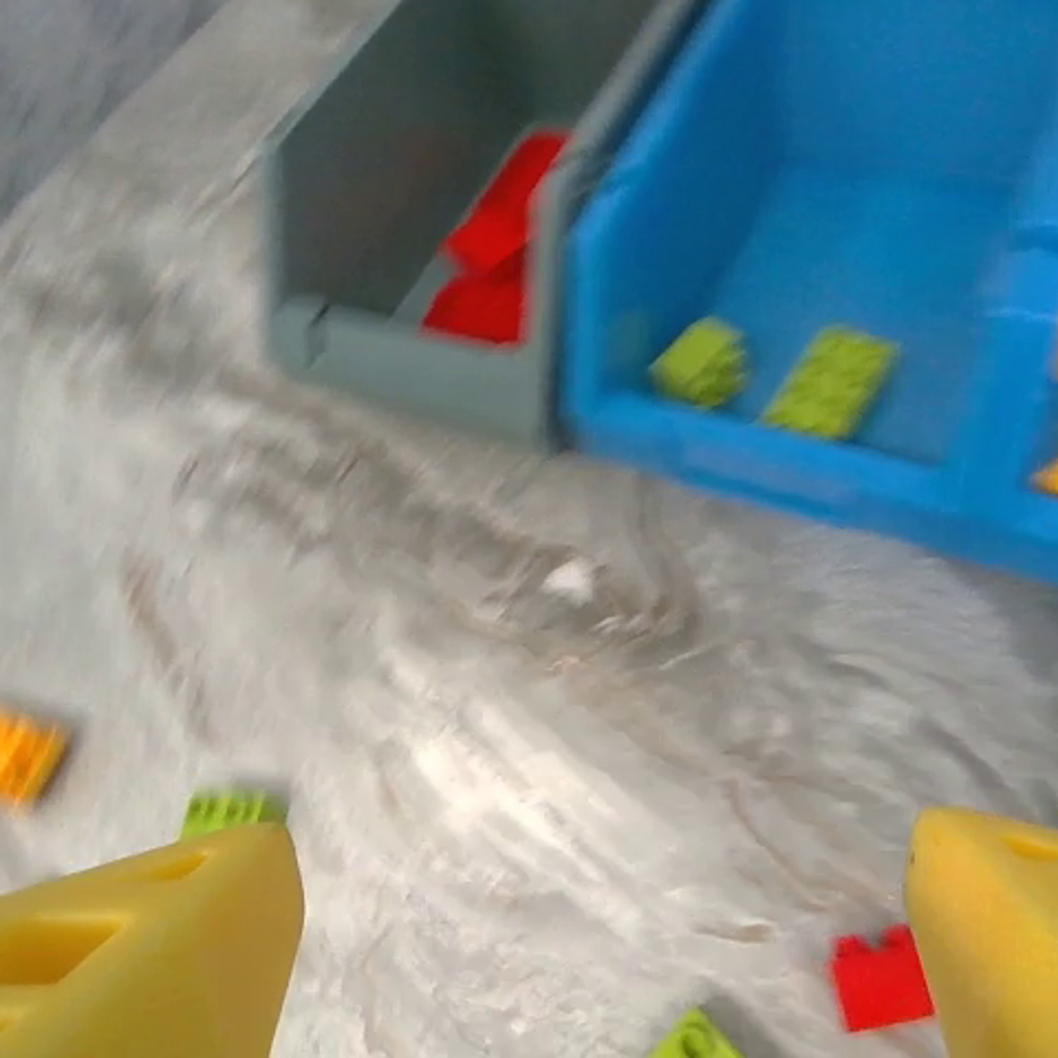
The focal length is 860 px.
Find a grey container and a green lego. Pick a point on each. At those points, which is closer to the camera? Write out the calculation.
Grey container: pixel (380, 164), depth ~ 41.9 cm
Green lego: pixel (832, 386), depth ~ 35.7 cm
Depths: 35.7 < 41.9
Answer: green lego
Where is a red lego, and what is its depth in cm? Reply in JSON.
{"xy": [880, 981], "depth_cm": 25.7}
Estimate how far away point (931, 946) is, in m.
0.088
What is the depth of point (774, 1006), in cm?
27.1
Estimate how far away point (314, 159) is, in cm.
38.1
